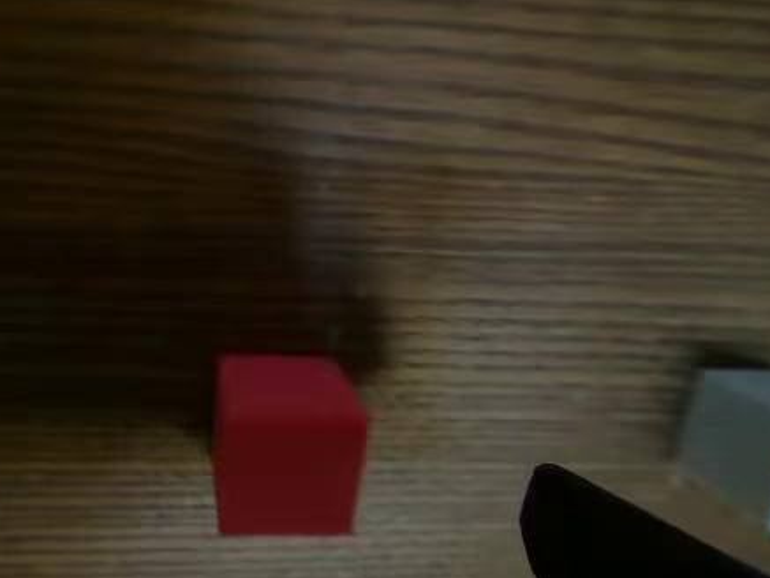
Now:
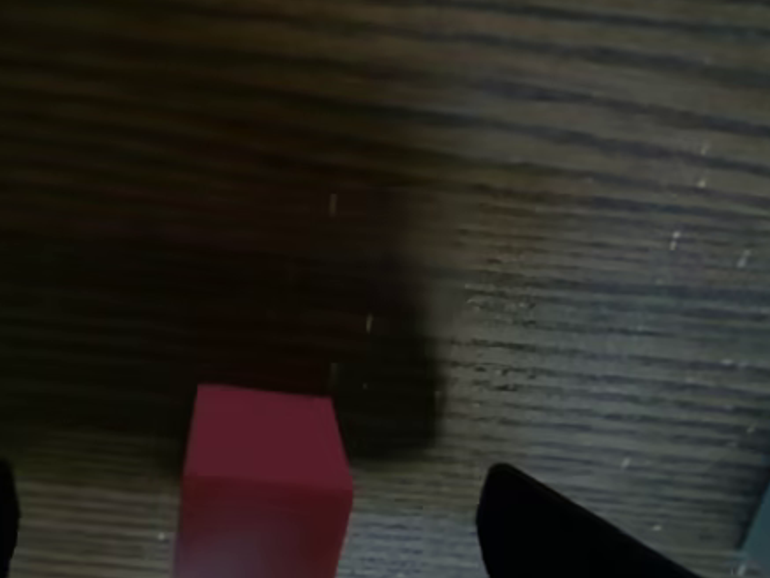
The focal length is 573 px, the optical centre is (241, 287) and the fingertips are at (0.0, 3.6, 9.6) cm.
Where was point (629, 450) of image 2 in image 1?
[580, 383]
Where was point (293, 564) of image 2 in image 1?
[323, 489]
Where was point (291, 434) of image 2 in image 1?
[307, 384]
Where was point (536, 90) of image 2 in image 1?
[477, 89]
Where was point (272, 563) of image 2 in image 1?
[306, 489]
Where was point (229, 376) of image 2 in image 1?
[237, 346]
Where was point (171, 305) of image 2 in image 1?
[188, 286]
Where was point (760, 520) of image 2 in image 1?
[690, 435]
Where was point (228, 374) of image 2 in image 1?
[236, 344]
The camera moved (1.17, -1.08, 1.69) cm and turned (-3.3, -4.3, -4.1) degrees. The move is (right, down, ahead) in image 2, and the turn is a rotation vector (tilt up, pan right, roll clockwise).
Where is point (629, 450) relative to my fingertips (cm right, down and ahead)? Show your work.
In image 1: (580, 383)
Lens distortion: small
Without the rotation = (580, 383) rotated by (3.3, 4.3, 4.1) degrees = (630, 380)
Disparity in y = 380 - 450 = -70 px
Pixels from centre = 380 - 287 = 93 px
Depth = (focal length × move down - pixels from centre × move ahead) / disparity = (573 × (-1.08) - 93 × 1.69) / (-70) = (-618.84 - 157.17) / (-70) = -776.01 / (-70) = 11.1 cm
Right of the camera = (x - centre x) × depth / focal length = (629 - 241) × 11.1 / 573 = 7.5 cm
Down from the camera = (y - centre y) × depth / focal length = (450 - 287) × 11.1 / 573 = 3.2 cm
From the fingertips = (right, down, depth) - fingertips = (7.5, 3.2, 11.1) - (0.0, 3.6, 9.6) = (7.5, -0.4, 1.5) cm
Between the fingers? no
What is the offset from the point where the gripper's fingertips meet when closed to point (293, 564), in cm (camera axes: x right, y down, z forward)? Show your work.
In image 1: (323, 489)
Lens distortion: small
Without the rotation = (323, 489) rotated by (3.3, 4.3, 4.1) degrees = (352, 462)
Disparity in y = 462 - 564 = -102 px
Pixels from centre = 462 - 287 = 175 px
Depth = (focal length × move down - pixels from centre × move ahead) / disparity = (573 × (-1.08) - 175 × 1.69) / (-102) = (-618.84 - 295.75) / (-102) = -914.59 / (-102) = 9.0 cm
Right of the camera = (x - centre x) × depth / focal length = (293 - 241) × 9.0 / 573 = 0.8 cm
Down from the camera = (y - centre y) × depth / focal length = (564 - 287) × 9.0 / 573 = 4.4 cm
From the fingertips = (right, down, depth) - fingertips = (0.8, 4.4, 9.0) - (0.0, 3.6, 9.6) = (0.8, 0.8, -0.6) cm
Between the fingers? yes
